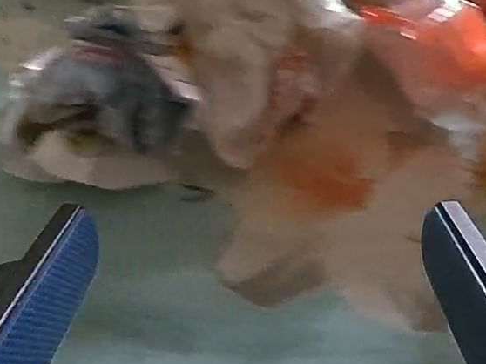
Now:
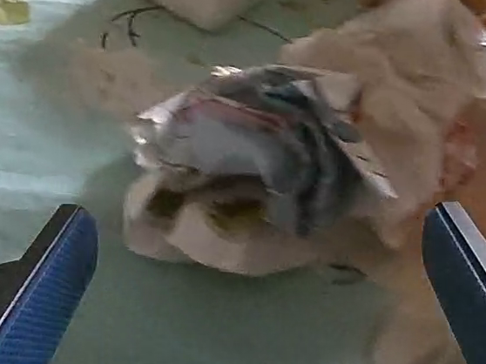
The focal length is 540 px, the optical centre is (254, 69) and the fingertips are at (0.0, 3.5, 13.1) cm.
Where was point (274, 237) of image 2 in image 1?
[120, 153]
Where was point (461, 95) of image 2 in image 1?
[286, 24]
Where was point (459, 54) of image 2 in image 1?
out of view
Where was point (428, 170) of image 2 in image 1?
[255, 91]
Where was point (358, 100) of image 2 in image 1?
[181, 30]
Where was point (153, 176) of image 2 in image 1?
[19, 107]
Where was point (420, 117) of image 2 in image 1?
[252, 47]
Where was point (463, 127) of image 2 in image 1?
[301, 57]
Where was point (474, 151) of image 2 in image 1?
[312, 78]
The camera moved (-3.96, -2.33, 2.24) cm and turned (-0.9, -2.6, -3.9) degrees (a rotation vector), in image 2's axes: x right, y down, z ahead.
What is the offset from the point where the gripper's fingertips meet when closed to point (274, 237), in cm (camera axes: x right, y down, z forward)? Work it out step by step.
In image 1: (120, 153)
Lens distortion: small
Corrected for the turn = (120, 153) rotated by (0.9, 2.6, 3.9) degrees = (141, 135)
Disparity in x = 141 - 274 = -133 px
Pixels from centre = 141 - 254 = -113 px
Depth = (focal length * move right - pixels from centre * move ahead) / disparity = (540 * (-3.96) - (-113) * 2.24) / (-133) = (-2138.4 - (-253.12)) / (-133) = -1885.28 / (-133) = 14.2 cm
Right of the camera ~ 0.5 cm
Down from the camera ~ 4.6 cm
From the fingertips = (right, down, depth) - fingertips = (0.5, 4.6, 14.2) - (0.0, 3.5, 13.1) = (0.5, 1.1, 1.1) cm
Would the fingertips close on that exact spot? maybe
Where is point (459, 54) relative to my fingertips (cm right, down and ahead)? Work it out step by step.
In image 1: out of view, so can't triangulate
Depth ~ 13.6 cm
Right of the camera ~ 5.4 cm
Down from the camera ~ -0.4 cm
From the fingertips = (right, down, depth) - fingertips = (5.4, -0.4, 13.6) - (0.0, 3.5, 13.1) = (5.4, -3.9, 0.5) cm
Would the fingertips close on that exact spot? no
